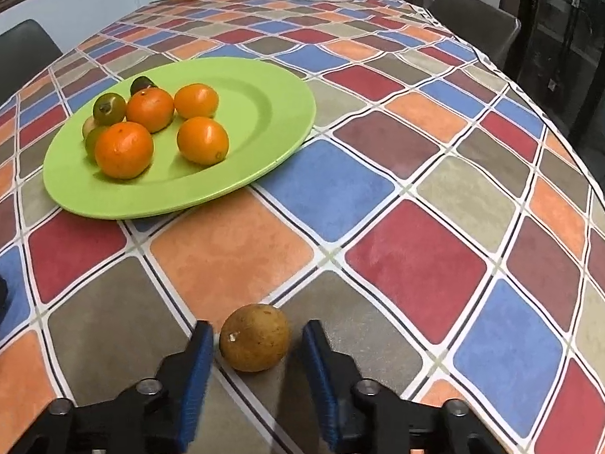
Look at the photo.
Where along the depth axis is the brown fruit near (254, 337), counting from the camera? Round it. The depth is 11 centimetres.
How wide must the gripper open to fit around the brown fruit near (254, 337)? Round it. Around 3 centimetres across.
